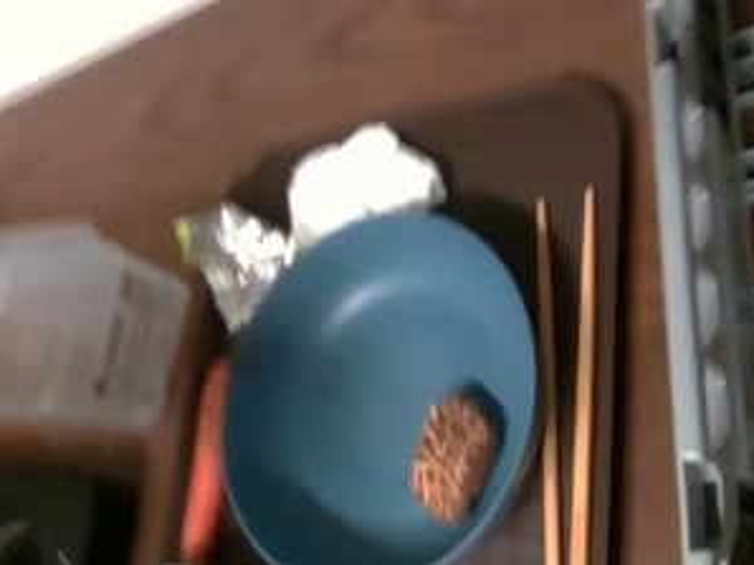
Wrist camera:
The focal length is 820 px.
Between the bowl at <388, 328> and the brown food scrap at <456, 454>, the one lying at greater depth is the bowl.
